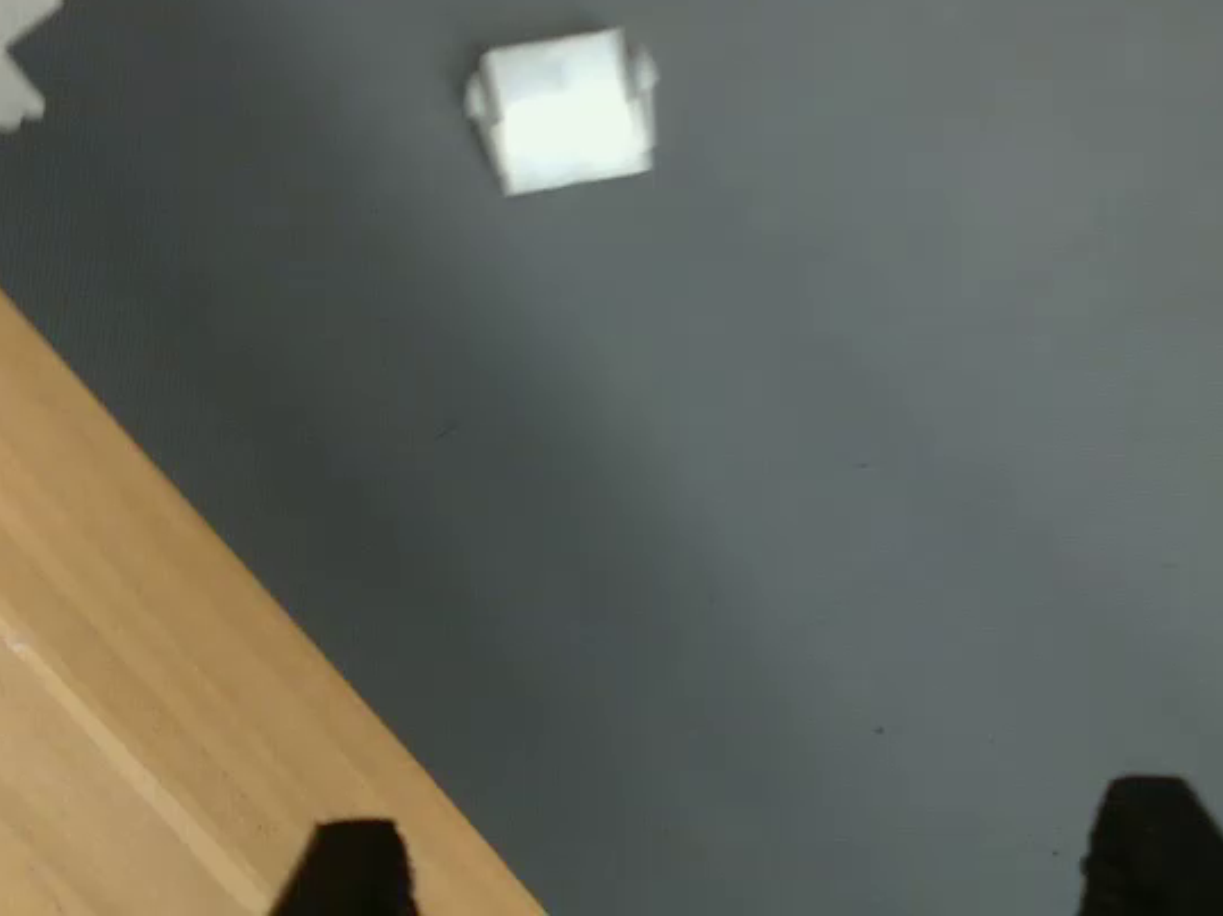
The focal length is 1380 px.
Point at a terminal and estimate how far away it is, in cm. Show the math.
Position in the image: (564, 107)
Opposite edges: (472, 127), (654, 95)
Apparent size = √((654 − 472)² + (127 − 95)²) = 185 px
Actual size ≈ 3.4 cm
Depth = focal length × actual size / apparent size = 1380 × 3.4 / 185 = 25.4 cm
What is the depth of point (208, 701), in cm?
28.6
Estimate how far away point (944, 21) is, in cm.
26.2
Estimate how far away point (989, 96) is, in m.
0.266
